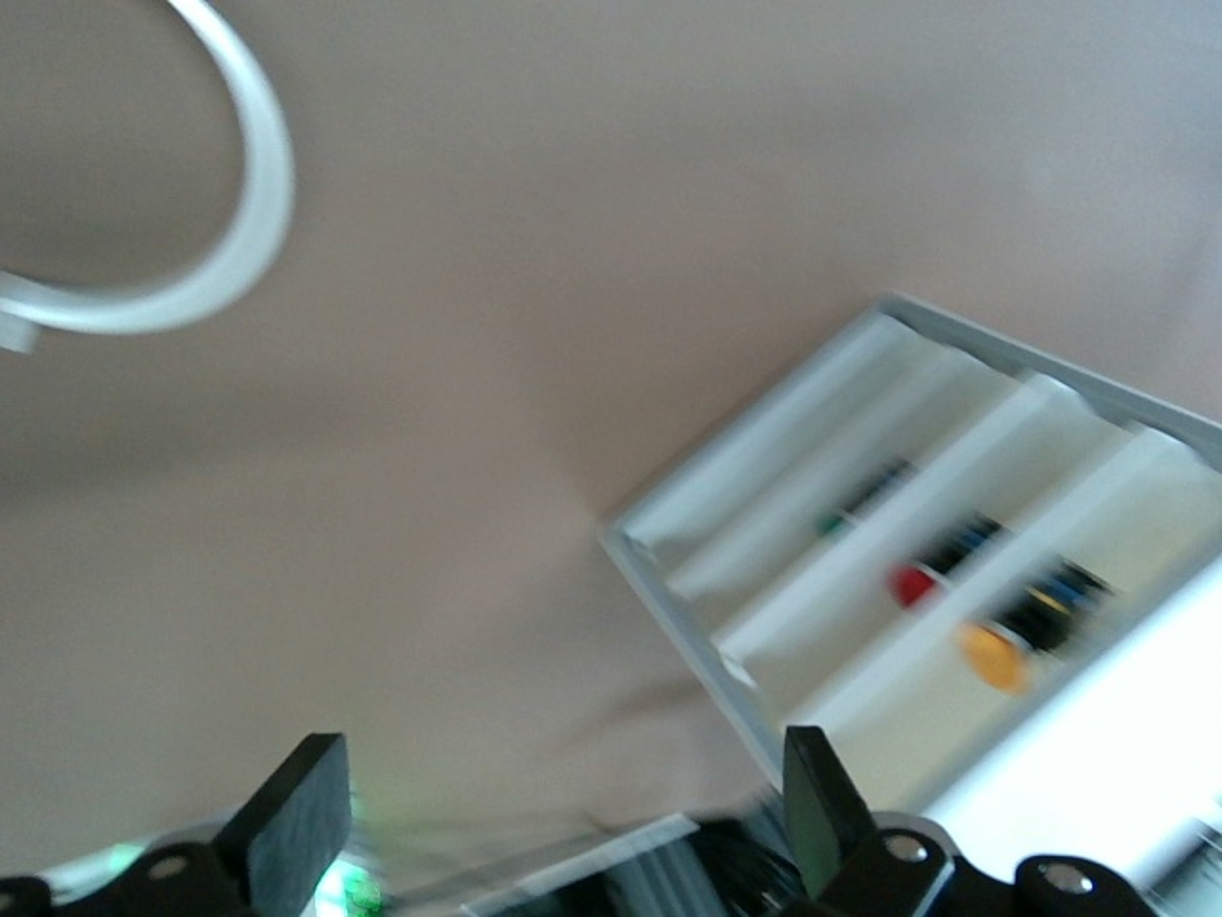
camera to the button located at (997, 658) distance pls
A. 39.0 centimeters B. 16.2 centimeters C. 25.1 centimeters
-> A.
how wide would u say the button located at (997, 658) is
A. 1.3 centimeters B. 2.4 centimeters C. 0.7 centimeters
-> B.
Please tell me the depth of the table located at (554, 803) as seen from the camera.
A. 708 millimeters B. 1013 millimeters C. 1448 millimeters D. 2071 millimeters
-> A.
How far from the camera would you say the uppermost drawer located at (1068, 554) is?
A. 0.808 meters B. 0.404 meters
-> B.
